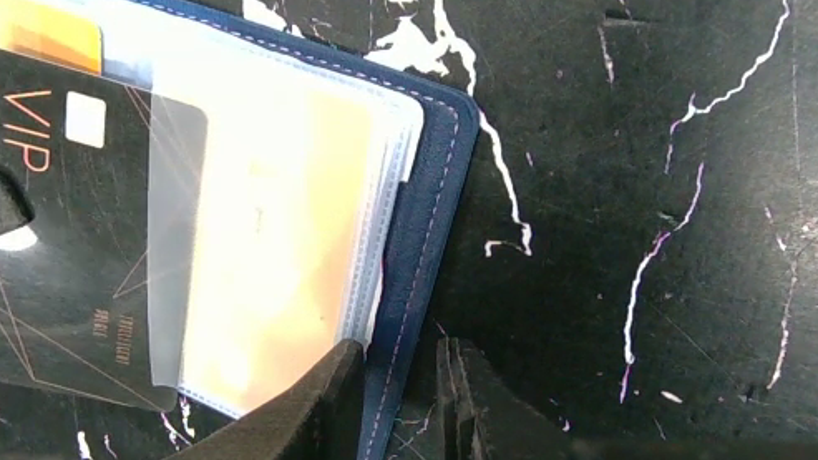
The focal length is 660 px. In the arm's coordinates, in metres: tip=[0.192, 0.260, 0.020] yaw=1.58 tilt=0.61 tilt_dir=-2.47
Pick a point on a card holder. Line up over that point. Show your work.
Card holder: at (409, 241)
Spot straight below the gripper: (402, 346)
Offset right in the picture ≈ 0.002 m
Offset up in the picture ≈ 0.026 m
Picture right, in the arm's axes = (cos(yaw), sin(yaw)) = (cos(1.58), sin(1.58)) = (-0.009, 1.000)
Picture up, in the arm's axes = (-sin(yaw), cos(yaw)) = (-1.000, -0.009)
Move = offset right * picture right + offset up * picture up = 0.002 * (-0.009, 1.000) + 0.026 * (-1.000, -0.009) = (-0.026, 0.002) m
Target = tip + move = (0.192, 0.260) + (-0.026, 0.002) = (0.166, 0.262) m
Length of the move = sqrt((-0.026)^2 + 0.002^2) = 0.026 m
Lined up before the move (within 0.02 m)? 0.026 >= 0.02, so no
